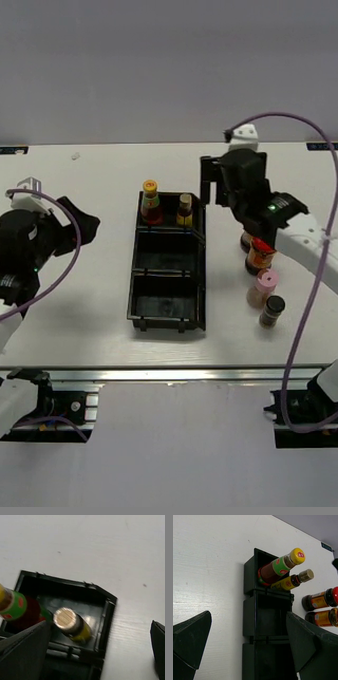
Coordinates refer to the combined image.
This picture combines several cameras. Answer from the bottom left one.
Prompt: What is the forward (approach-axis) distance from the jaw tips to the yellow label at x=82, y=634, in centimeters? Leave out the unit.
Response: 6.6

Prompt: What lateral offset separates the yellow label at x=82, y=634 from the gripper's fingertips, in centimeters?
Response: left 3.4

